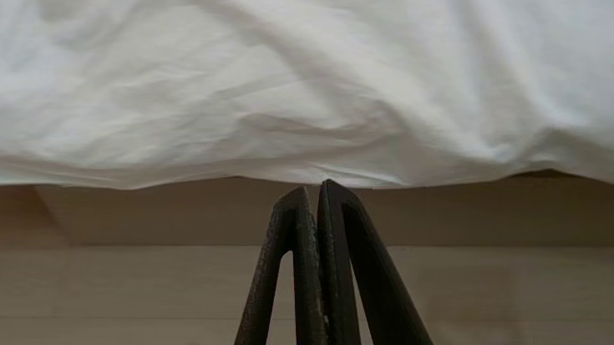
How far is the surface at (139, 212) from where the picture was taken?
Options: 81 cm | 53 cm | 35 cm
81 cm
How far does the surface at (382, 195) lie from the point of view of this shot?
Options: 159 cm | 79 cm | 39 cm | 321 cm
79 cm
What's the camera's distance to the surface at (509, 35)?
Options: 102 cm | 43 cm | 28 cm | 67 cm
43 cm
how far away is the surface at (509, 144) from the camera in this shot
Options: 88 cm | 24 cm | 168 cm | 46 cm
46 cm
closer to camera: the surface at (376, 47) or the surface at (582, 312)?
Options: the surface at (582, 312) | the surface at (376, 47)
the surface at (376, 47)
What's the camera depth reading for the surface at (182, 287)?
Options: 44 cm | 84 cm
84 cm
